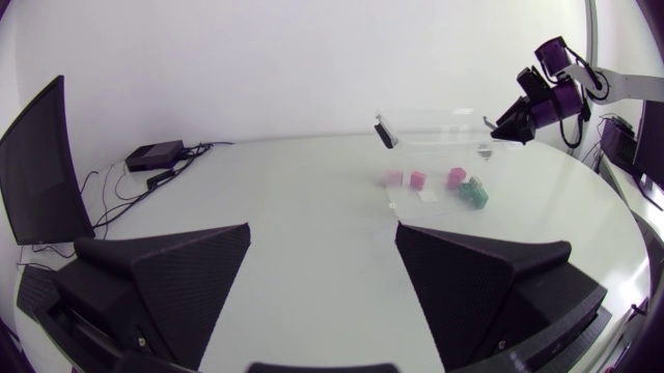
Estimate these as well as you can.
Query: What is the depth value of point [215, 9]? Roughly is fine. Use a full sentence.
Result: The z-distance from the camera to point [215, 9] is 0.57 meters.
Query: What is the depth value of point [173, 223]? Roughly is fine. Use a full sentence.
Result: The z-distance from the camera to point [173, 223] is 0.46 meters.
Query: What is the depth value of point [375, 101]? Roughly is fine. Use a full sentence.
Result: The z-distance from the camera to point [375, 101] is 0.75 meters.
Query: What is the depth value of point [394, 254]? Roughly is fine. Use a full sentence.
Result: The z-distance from the camera to point [394, 254] is 0.37 meters.
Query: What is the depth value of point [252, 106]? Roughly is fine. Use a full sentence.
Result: The z-distance from the camera to point [252, 106] is 0.76 meters.
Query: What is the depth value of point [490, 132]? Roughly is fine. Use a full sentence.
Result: The z-distance from the camera to point [490, 132] is 0.44 meters.
